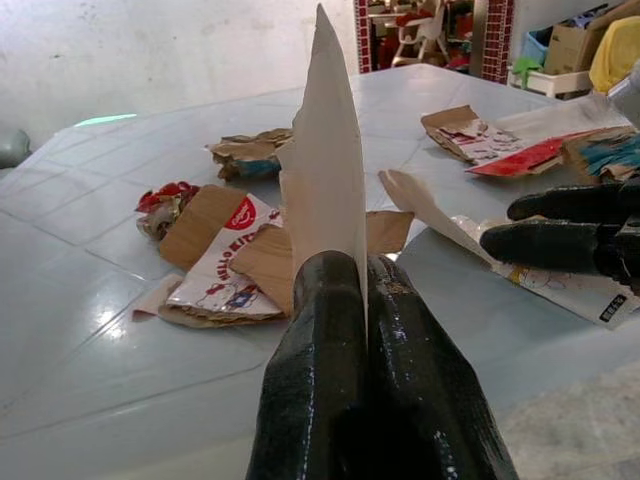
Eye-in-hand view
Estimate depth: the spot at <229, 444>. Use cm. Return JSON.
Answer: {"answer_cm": 17.4}
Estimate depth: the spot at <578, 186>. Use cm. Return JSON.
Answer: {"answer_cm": 23.3}
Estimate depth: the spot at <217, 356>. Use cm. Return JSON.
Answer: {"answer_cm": 21.3}
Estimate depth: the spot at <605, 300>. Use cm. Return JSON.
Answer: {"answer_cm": 21.5}
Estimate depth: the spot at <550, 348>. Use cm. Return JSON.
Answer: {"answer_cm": 19.8}
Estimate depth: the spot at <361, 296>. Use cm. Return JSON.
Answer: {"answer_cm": 7.8}
